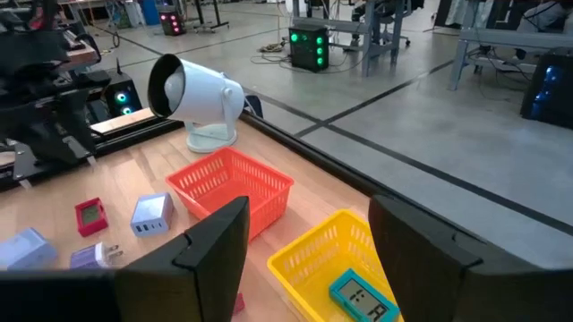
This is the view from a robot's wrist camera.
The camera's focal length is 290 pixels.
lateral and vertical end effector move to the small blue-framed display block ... right: 6 cm, down: 17 cm
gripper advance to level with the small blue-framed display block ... 13 cm
